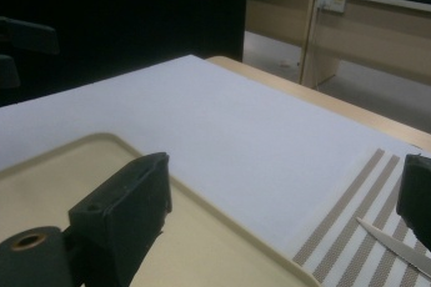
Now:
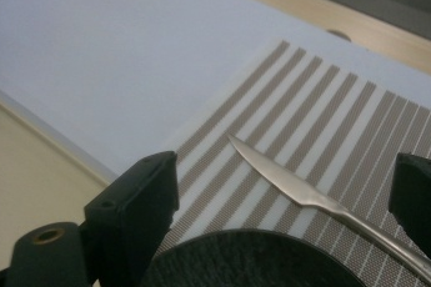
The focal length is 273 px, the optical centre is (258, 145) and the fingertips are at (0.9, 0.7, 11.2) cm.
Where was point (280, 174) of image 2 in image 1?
[414, 255]
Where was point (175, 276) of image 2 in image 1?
out of view
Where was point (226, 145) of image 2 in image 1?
[357, 227]
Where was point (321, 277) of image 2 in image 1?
out of view
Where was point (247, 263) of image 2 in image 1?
out of view
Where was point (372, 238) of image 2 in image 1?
out of view
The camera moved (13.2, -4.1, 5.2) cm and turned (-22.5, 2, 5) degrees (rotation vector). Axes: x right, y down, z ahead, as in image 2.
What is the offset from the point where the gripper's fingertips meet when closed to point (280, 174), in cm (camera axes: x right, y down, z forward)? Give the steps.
Same point in image 1: (414, 255)
Lens distortion: small
Without the rotation = (414, 255) rotated by (22.5, -2, -5) degrees = (396, 129)
Disparity in x = 396 − 280 = 116 px
Pixels from centre = 396 − 258 = 138 px
Depth = (focal length × move right − pixels from centre × move ahead) ÷ disparity = (273 × 13.2 − 138 × 5.2) ÷ 116 = (3603.6 − 717.6) ÷ 116 = 2886 ÷ 116 = 24.9 cm
Right of the camera = (x − centre x) × depth ÷ focal length = (280 − 258) × 24.9 ÷ 273 = 2.0 cm
Down from the camera = (y − centre y) × depth ÷ focal length = (174 − 145) × 24.9 ÷ 273 = 2.6 cm
Offset = (right, down, depth) − fingertips = (2.0, 2.6, 24.9) − (0.9, 0.7, 11.2) = (1.1, 1.9, 13.7) cm
Between the fingers? no
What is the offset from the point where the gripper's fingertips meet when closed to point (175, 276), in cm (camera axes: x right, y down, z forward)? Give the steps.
Same point in image 1: out of view, so can't triangulate
Depth ≈ 18.5 cm
Right of the camera = (x − centre x) × depth ÷ focal length = (175 − 258) × 18.5 ÷ 273 = -5.6 cm
Down from the camera = (y − centre y) × depth ÷ focal length = (276 − 145) × 18.5 ÷ 273 = 8.9 cm
Offset = (right, down, depth) − fingertips = (-5.6, 8.9, 18.5) − (0.9, 0.7, 11.2) = (-6.5, 8.2, 7.3) cm
Between the fingers? no
